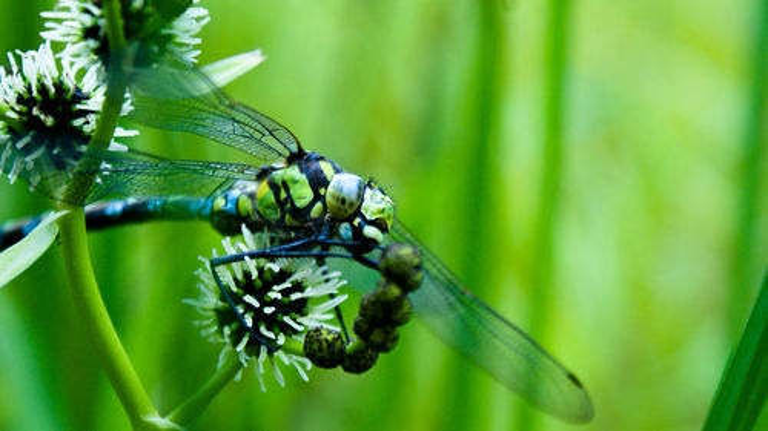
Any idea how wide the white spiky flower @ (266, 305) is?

about 1.7 centimeters

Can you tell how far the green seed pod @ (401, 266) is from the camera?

about 11.5 centimeters

